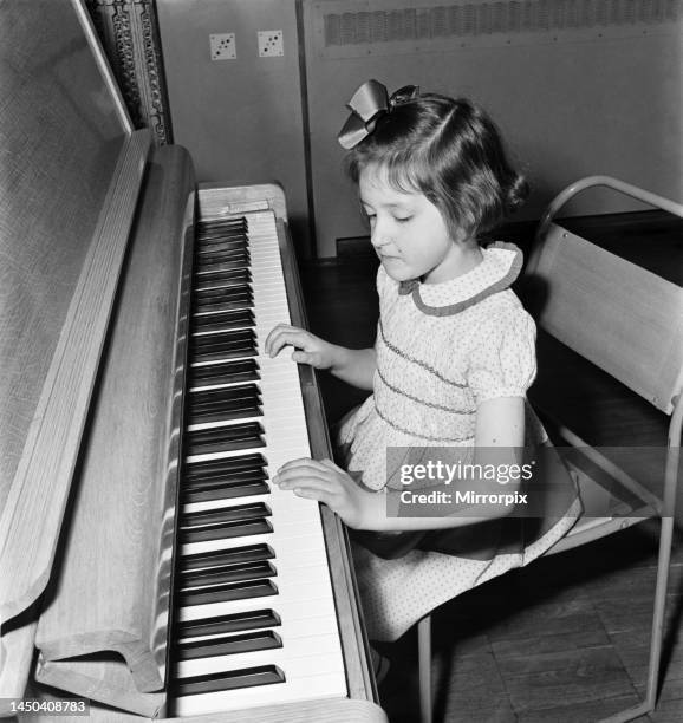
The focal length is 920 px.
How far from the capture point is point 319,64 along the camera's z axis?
13.1ft

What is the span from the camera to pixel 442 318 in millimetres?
1522

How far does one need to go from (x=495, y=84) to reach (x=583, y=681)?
9.25ft

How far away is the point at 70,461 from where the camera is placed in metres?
0.95

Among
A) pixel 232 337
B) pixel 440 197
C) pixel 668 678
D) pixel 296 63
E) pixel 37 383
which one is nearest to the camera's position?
pixel 37 383

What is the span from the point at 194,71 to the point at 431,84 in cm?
104

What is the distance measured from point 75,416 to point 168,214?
30.8 inches

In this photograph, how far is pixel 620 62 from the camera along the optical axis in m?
4.14

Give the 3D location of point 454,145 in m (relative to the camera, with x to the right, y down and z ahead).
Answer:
(0.17, -0.33, 1.42)

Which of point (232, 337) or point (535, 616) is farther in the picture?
point (535, 616)

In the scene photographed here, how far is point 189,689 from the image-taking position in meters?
0.97

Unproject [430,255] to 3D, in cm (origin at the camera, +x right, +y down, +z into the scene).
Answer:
(14, -17, 145)

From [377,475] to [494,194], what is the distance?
1.77ft

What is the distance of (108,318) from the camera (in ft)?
4.17

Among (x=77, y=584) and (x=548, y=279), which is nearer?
(x=77, y=584)

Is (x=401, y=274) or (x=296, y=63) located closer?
(x=401, y=274)

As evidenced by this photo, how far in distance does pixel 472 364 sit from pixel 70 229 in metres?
0.64

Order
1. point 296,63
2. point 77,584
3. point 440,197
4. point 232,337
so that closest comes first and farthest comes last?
point 77,584 < point 440,197 < point 232,337 < point 296,63

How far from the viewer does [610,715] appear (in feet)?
6.47

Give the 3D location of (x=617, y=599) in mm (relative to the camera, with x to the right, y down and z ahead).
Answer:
(690, 595, 2311)

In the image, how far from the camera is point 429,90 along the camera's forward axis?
4047mm

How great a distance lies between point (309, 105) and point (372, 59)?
1.11 feet

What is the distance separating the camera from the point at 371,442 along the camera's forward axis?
170cm
